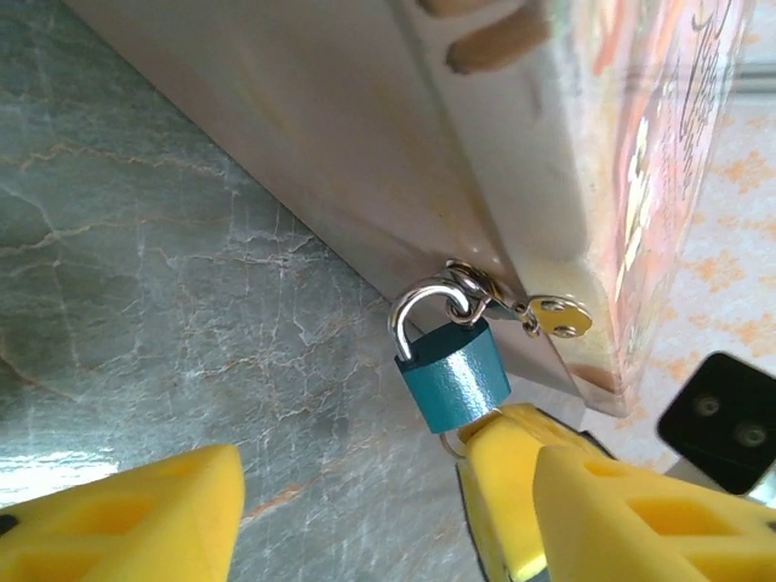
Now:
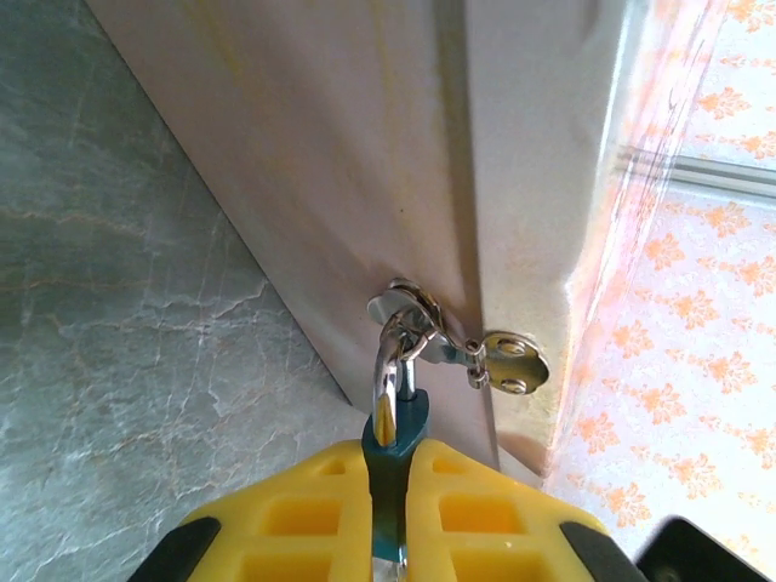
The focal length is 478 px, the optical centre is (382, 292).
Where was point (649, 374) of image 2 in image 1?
[742, 305]
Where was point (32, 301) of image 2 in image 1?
[143, 235]
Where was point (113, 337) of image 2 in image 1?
[209, 269]
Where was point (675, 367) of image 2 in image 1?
[774, 295]
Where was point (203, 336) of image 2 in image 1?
[283, 269]
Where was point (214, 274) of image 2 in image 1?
[285, 211]
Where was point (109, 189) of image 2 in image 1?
[190, 135]
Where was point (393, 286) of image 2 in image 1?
moved
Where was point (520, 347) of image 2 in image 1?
moved
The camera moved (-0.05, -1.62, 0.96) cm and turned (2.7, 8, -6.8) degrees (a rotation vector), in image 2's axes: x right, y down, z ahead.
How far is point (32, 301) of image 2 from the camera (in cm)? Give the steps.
In image 1: (143, 235)
Lens distortion: small
Without the rotation = (143, 235) rotated by (-2.7, -8, 6.8) degrees = (63, 220)
Disparity in y = 220 − 301 = -81 px
Pixels from centre = 220 − 292 = -72 px
Depth = (focal length × move down − pixels from centre × move ahead) / disparity = (478 × (-1.62) − (-72) × 0.96) / (-81) = (-774.36 − (-69.12)) / (-81) = -705.24 / (-81) = 8.7 cm
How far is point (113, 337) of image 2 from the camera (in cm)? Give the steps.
In image 1: (209, 269)
Lens distortion: small
Without the rotation = (209, 269) rotated by (-2.7, -8, 6.8) degrees = (133, 265)
Disparity in y = 265 − 337 = -72 px
Pixels from centre = 265 − 292 = -27 px
Depth = (focal length × move down − pixels from centre × move ahead) / disparity = (478 × (-1.62) − (-27) × 0.96) / (-72) = (-774.36 − (-25.92)) / (-72) = -748.44 / (-72) = 10.4 cm
